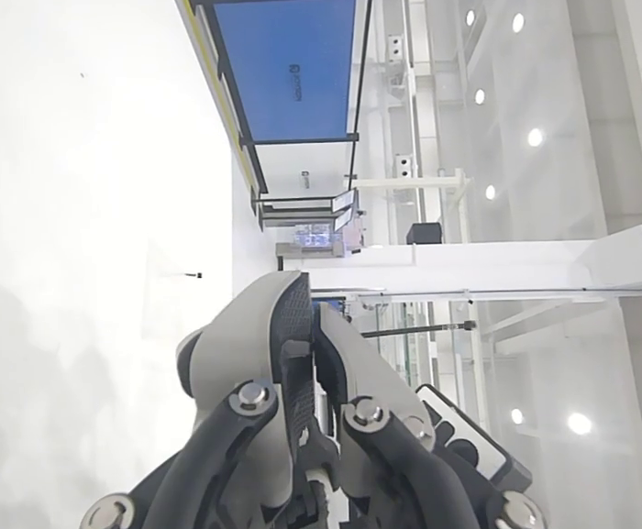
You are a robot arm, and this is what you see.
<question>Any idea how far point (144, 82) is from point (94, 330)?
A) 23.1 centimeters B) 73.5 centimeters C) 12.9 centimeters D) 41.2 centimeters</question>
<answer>A</answer>
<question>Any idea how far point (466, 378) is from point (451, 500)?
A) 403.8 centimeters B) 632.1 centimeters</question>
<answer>B</answer>
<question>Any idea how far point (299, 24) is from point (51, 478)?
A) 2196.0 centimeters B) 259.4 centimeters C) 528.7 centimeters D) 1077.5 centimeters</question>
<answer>B</answer>
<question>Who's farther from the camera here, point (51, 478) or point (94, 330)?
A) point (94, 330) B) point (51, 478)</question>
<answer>A</answer>
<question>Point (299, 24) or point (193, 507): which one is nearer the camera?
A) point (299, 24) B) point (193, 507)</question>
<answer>B</answer>
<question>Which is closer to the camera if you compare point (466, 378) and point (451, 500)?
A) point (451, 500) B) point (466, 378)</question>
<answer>A</answer>
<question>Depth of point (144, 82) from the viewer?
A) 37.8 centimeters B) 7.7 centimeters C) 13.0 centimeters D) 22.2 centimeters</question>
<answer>A</answer>
